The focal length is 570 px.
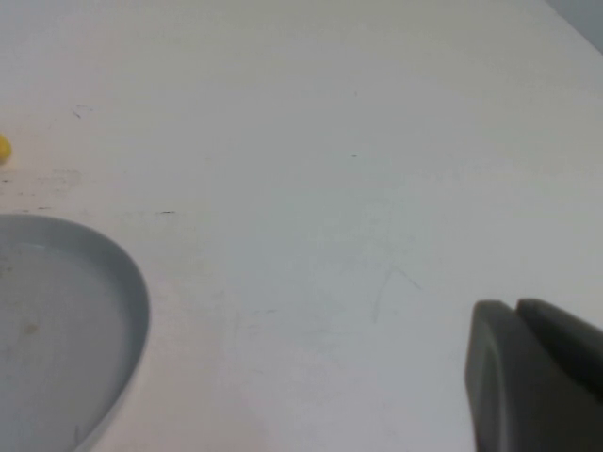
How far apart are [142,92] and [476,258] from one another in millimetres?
312

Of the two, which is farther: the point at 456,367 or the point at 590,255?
the point at 590,255

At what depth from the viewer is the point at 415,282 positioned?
334 millimetres

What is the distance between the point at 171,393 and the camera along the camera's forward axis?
0.891 ft

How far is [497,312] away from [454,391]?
183 millimetres

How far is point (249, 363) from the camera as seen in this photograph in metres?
0.286

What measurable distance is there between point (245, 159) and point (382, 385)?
208 millimetres

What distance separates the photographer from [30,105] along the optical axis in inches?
18.38

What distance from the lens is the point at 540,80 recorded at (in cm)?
53.9

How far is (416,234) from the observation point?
365 millimetres

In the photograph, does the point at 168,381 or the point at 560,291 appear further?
the point at 560,291

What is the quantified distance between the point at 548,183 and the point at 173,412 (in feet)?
1.002

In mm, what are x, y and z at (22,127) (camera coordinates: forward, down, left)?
(442, -85, 213)

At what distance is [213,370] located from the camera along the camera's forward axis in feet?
0.925

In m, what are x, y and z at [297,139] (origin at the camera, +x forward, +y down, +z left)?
(0.445, -0.077, 0.002)

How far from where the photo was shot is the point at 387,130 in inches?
18.10

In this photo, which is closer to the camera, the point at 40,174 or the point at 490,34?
the point at 40,174

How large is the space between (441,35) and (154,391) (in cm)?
49.5

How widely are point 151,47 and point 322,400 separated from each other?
1.381 feet

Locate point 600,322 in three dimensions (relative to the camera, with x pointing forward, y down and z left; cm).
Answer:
(31.6, 4.6, -16.5)

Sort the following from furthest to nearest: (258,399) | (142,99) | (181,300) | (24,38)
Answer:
(24,38)
(142,99)
(181,300)
(258,399)

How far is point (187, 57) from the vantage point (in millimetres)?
546

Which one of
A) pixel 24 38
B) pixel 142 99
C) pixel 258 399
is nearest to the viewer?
pixel 258 399
